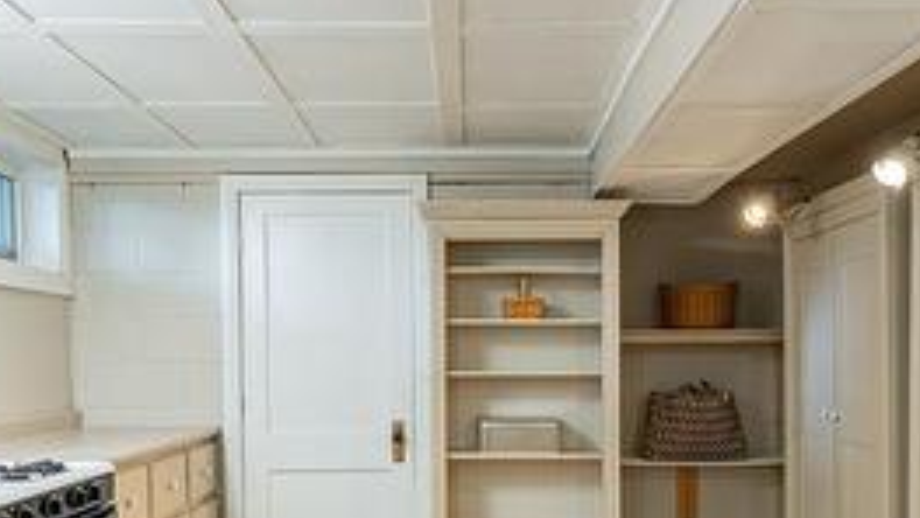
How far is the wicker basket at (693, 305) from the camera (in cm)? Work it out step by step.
Edges: (658, 305), (737, 305)
Physical span ≈ 37.6 cm
Span in pixels = 737 - 658 = 79 px
Focal length ≈ 920 px
Depth = focal length * physical span / span in pixels = 920 * 37.6 / 79 = 437.9 cm
